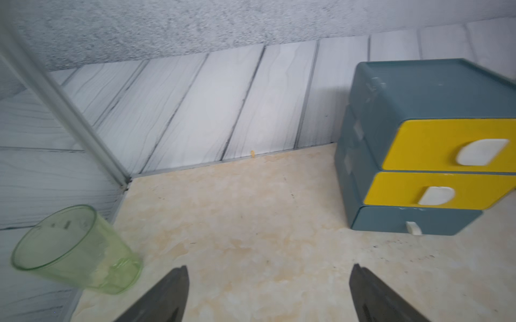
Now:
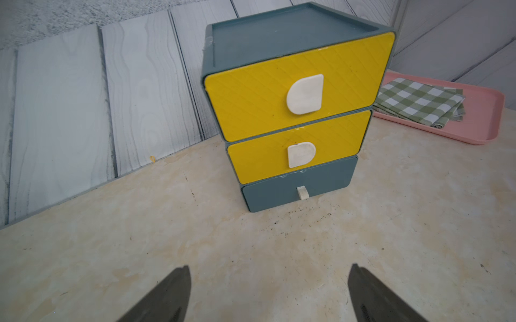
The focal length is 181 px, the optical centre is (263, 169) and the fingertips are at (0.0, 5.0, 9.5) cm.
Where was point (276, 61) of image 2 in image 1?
[469, 120]
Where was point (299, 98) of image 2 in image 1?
[472, 152]
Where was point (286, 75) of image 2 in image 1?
[472, 133]
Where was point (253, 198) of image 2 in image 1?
[363, 218]
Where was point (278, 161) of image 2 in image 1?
[409, 195]
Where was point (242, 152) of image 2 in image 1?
[386, 180]
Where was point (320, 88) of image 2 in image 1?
[497, 150]
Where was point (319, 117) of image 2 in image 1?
[473, 170]
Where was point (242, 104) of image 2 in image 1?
[417, 145]
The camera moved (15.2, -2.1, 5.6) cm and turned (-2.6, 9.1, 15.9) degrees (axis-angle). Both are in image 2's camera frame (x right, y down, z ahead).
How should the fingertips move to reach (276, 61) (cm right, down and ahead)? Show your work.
In image 1: (469, 120)
Lens distortion: small
Without the rotation = (469, 120) rotated by (2.6, -9.1, -15.9) degrees = (397, 74)
Disparity in x = 397 - 276 = 121 px
Pixels from centre = 397 - 263 = 134 px
Depth = (focal length · move right - pixels from centre · move ahead) / disparity = (181 · 15.2 - 134 · 5.6) / 121 = (2751.2 - 750.4) / 121 = 2000.8 / 121 = 16.5 cm
Right of the camera ≈ 1.1 cm
Down from the camera ≈ -9.3 cm
Offset = (right, down, depth) - fingertips = (1.1, -9.3, 16.5) - (0.0, 5.0, 9.5) = (1.1, -14.3, 7.0) cm
Would the fingertips close on that exact spot? no
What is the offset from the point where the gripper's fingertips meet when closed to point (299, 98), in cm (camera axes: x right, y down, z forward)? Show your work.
In image 1: (472, 152)
Lens distortion: small
Without the rotation = (472, 152) rotated by (2.6, -9.1, -15.9) degrees = (406, 101)
Disparity in x = 406 - 299 = 107 px
Pixels from centre = 406 - 263 = 143 px
Depth = (focal length · move right - pixels from centre · move ahead) / disparity = (181 · 15.2 - 143 · 5.6) / 107 = (2751.2 - 800.8) / 107 = 1950.4 / 107 = 18.2 cm
Right of the camera ≈ 3.6 cm
Down from the camera ≈ -6.8 cm
Offset = (right, down, depth) - fingertips = (3.6, -6.8, 18.2) - (0.0, 5.0, 9.5) = (3.6, -11.8, 8.7) cm
Would the fingertips close on that exact spot? no
